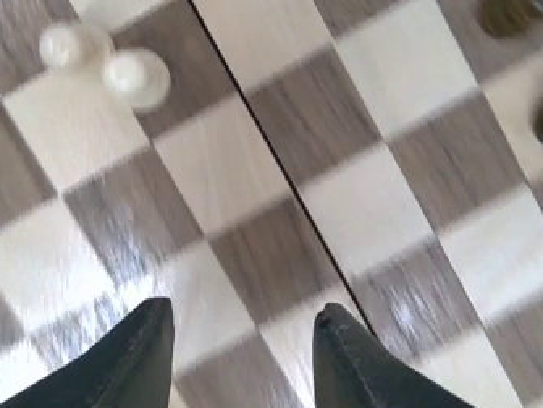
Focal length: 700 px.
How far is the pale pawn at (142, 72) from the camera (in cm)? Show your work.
Physical size ≈ 1.5 cm
Edges: (117, 98), (159, 56)
Size in pixels = √((159 - 117)² + (98 - 56)²) = 59 px
Depth = focal length × physical size / size in pixels = 700 × 1.5 / 59 = 17.8 cm
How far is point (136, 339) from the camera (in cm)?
11.3
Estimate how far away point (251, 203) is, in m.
0.197
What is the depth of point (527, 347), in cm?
20.5
